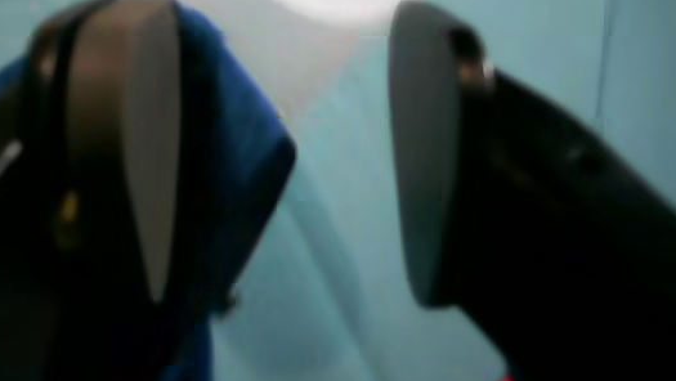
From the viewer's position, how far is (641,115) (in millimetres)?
438

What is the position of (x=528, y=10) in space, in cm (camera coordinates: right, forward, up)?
(11.2, 41.8, 10.7)

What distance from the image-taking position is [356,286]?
30.1 centimetres

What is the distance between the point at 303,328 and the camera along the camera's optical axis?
283 mm

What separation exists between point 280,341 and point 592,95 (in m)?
0.249

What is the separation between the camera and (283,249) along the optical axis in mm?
287

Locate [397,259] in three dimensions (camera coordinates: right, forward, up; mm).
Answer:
(25, 317, -29)

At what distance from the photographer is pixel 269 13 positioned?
0.163 m

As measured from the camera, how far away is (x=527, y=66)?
0.399 m

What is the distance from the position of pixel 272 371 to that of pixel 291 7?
0.156 m

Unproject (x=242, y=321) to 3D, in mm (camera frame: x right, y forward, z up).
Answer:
(-36, 270, -48)

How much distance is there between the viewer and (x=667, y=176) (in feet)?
1.405

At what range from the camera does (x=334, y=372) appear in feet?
0.935

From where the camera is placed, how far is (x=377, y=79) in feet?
1.126
